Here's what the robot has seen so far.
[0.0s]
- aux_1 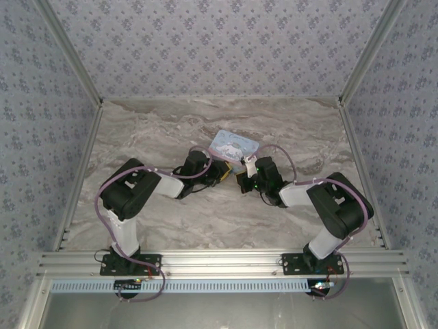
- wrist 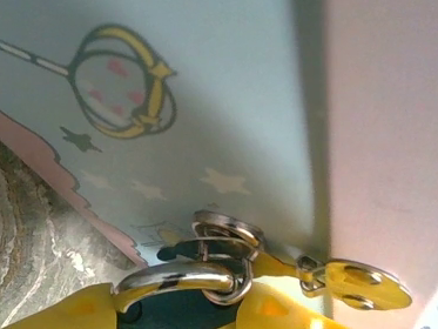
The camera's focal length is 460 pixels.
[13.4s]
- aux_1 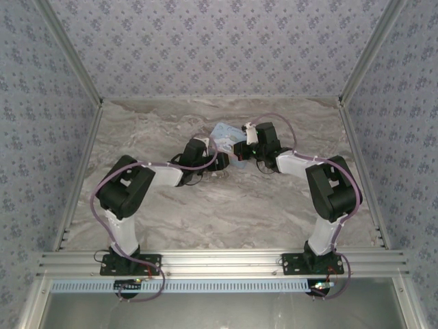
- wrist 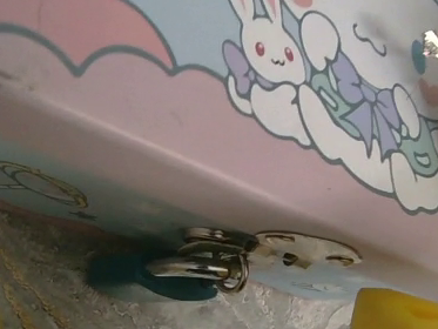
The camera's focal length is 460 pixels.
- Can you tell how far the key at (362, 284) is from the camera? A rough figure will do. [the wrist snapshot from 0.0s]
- 3 inches
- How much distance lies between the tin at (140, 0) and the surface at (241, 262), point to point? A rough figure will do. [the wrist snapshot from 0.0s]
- 2 inches
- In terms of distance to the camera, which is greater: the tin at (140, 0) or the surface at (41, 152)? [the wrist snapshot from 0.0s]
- the surface at (41, 152)
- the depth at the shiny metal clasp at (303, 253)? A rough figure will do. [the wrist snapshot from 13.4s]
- 4 inches
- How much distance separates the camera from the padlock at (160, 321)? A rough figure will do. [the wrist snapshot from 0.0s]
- 3 inches
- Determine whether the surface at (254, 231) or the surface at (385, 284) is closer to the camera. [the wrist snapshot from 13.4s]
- the surface at (254, 231)
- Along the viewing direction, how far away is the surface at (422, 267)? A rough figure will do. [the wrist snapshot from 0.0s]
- 3 inches
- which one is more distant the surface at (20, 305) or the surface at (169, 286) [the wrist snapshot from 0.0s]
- the surface at (20, 305)
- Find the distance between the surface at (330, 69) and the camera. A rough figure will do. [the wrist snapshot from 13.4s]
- 3 inches
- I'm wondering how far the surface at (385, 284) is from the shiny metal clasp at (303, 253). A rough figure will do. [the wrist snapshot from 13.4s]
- 1 inch
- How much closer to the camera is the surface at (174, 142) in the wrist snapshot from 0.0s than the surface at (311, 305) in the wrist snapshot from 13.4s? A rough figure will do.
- 4 inches
